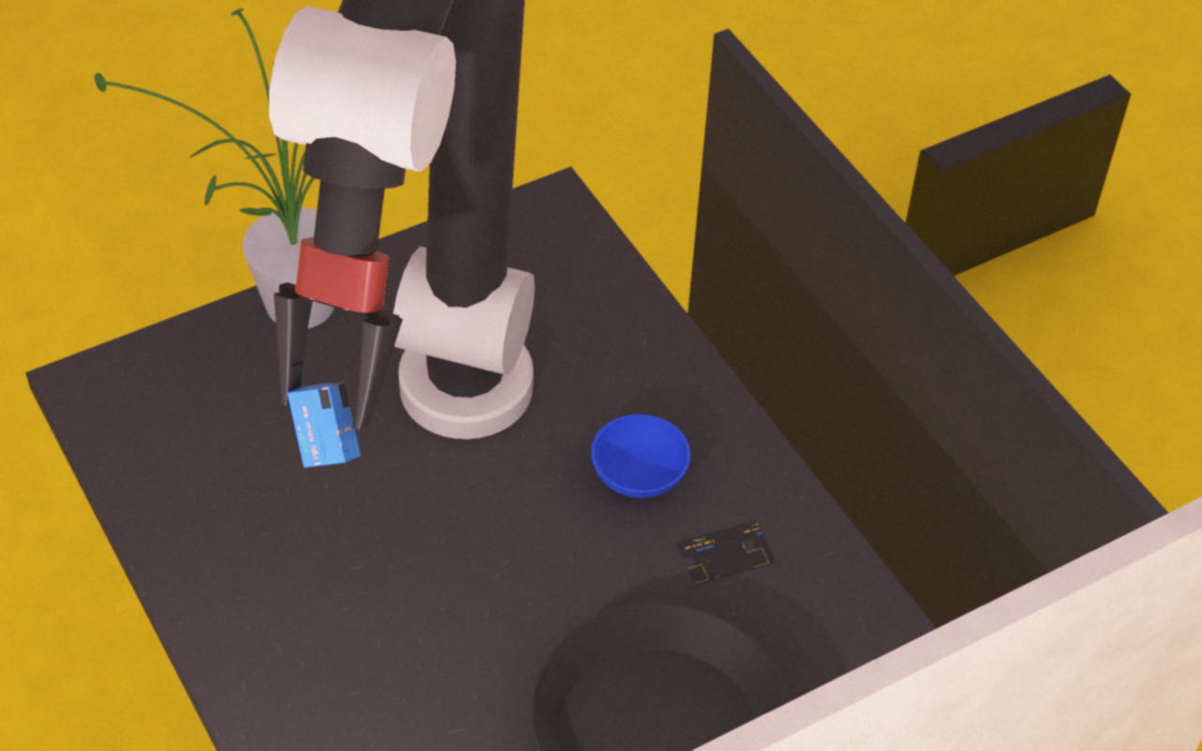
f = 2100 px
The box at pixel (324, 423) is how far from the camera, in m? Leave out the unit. 1.71
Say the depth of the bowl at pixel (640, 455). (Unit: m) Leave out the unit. 2.15
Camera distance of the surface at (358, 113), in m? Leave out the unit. 1.60
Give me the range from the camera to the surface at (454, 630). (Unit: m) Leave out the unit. 2.02
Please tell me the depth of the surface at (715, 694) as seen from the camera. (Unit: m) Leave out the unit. 1.97
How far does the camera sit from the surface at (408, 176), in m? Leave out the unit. 3.46
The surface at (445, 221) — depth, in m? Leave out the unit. 2.00
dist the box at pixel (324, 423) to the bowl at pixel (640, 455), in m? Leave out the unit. 0.52
